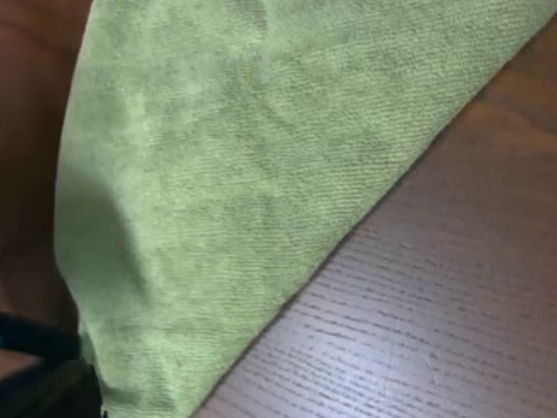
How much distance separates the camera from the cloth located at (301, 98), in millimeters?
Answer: 253
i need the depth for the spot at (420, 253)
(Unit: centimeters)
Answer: 23.1
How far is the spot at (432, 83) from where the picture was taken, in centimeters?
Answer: 22.3
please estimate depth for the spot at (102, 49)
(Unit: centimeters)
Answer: 31.0
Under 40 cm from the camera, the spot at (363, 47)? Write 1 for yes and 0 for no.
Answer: 1
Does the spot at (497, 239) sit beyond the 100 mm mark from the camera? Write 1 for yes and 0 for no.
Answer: 1
